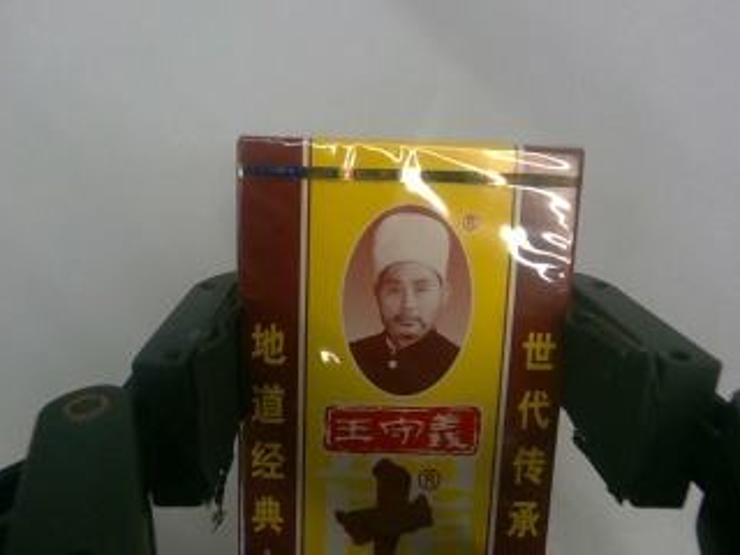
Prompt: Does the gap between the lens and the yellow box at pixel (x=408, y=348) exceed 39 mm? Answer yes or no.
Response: yes

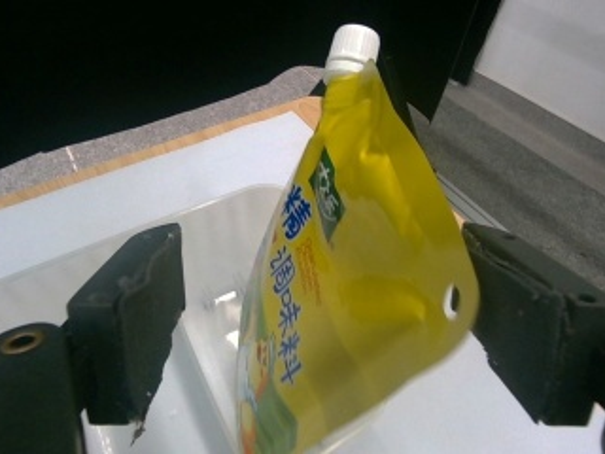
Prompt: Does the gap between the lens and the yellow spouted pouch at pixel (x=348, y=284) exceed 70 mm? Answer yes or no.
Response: yes

